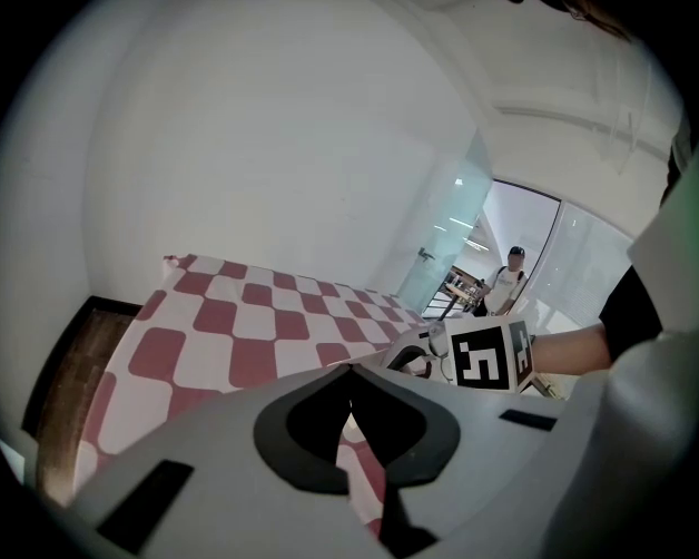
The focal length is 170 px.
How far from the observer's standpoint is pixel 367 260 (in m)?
1.370

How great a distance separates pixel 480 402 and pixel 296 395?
0.074 metres

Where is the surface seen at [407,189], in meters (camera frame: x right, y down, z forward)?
(0.461, -0.710, 1.198)

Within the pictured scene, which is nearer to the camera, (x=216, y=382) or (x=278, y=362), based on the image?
(x=216, y=382)

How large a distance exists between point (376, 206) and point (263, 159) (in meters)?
0.794

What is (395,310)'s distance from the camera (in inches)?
24.54

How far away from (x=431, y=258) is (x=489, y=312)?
0.953 metres

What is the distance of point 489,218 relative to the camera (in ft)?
7.527

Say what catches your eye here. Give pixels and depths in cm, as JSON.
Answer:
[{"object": "checkered cloth", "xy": [235, 322], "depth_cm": 25.4}]

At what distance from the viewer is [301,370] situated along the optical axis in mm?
234

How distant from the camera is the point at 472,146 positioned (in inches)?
45.46

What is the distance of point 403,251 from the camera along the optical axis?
58.25 inches

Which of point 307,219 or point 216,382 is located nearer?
point 216,382

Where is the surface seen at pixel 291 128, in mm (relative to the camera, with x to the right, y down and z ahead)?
(-305, -790, 679)

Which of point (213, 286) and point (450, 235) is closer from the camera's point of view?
point (213, 286)

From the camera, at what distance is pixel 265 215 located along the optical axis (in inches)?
33.90

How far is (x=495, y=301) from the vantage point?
5.015 ft

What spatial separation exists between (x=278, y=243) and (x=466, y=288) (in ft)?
9.996
